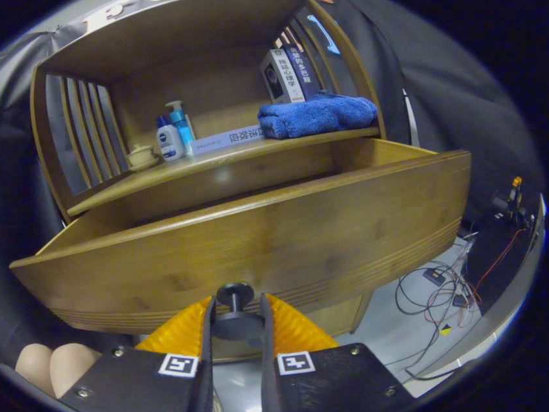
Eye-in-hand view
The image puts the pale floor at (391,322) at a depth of fifty-nine centimetres.
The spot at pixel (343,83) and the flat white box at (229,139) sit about twenty-eight centimetres from each other.
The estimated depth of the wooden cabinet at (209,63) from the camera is forty-eight centimetres.
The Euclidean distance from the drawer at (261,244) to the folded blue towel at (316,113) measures twenty-three centimetres.
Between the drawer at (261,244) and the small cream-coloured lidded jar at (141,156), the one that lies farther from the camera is the small cream-coloured lidded jar.
